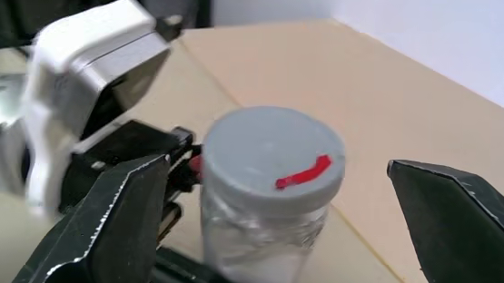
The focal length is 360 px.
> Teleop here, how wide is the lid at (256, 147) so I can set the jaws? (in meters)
Roughly 0.048 meters.
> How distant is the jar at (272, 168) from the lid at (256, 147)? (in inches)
Roughly 0.4 inches.
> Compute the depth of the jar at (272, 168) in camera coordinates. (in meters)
Roughly 0.117 meters.
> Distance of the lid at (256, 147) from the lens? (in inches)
Roughly 4.9 inches.
